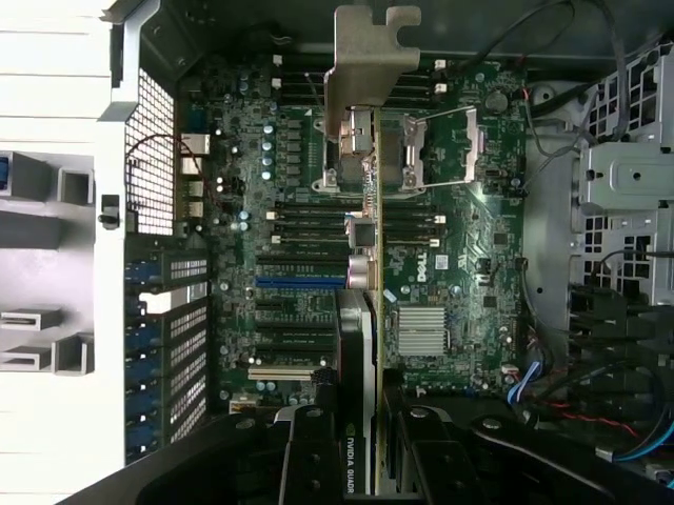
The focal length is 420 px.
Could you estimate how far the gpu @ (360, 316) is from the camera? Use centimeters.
13.8 cm or so.
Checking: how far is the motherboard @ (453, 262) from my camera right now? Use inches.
Close to 15.0 in.
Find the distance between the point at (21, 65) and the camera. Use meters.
The depth is 0.390 m.
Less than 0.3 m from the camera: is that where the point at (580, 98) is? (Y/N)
N
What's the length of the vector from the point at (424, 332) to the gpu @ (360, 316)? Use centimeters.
My estimate is 25.4 cm.
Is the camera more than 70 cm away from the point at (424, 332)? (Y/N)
N
